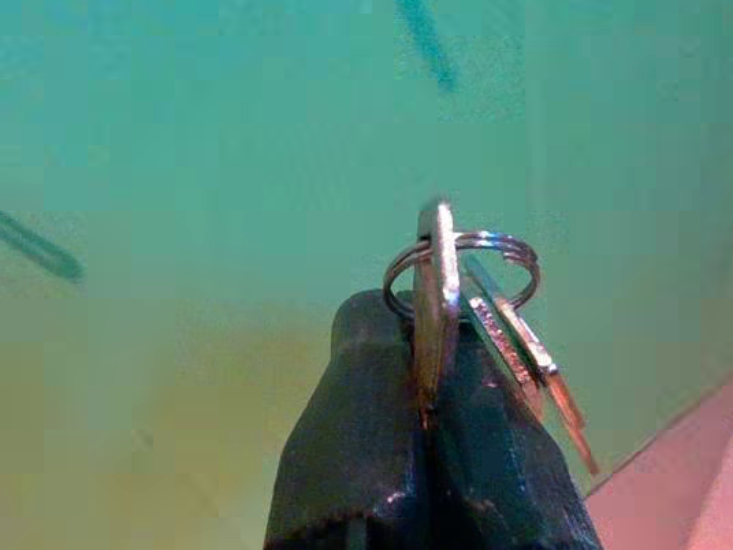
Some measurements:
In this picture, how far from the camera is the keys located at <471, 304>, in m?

0.079 metres.

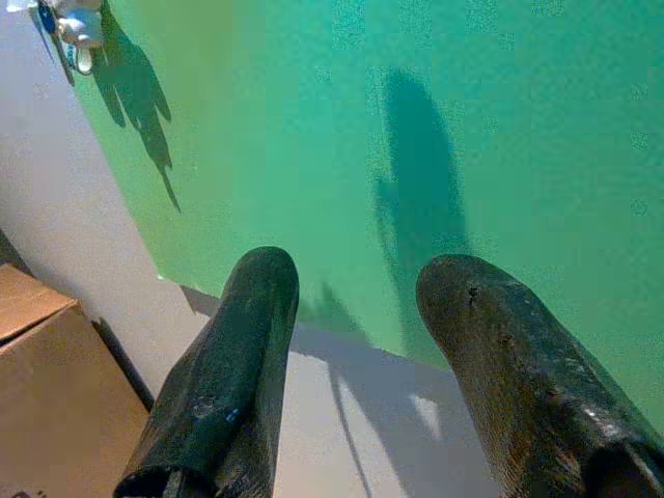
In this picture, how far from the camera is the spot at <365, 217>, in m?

0.223 metres.

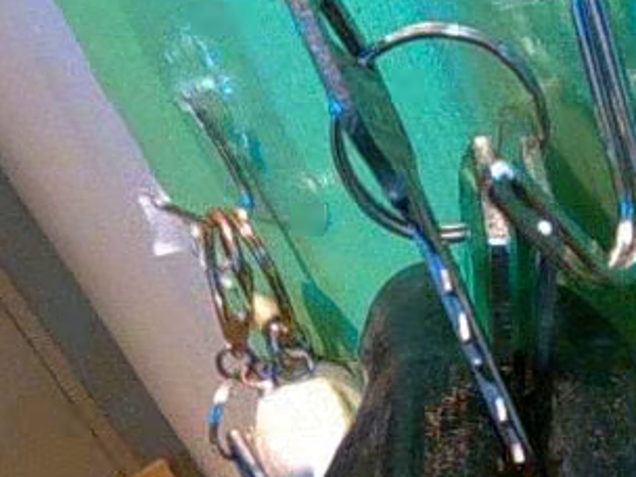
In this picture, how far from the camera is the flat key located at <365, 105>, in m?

0.077 metres.

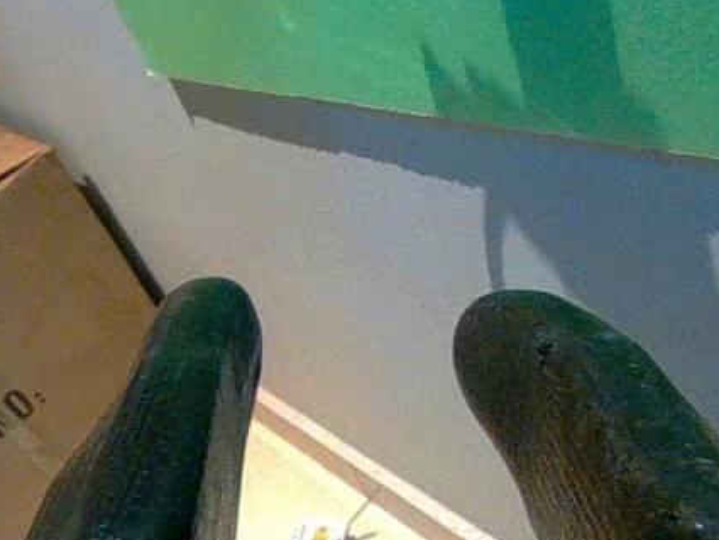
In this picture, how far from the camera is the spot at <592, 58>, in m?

0.243 metres.

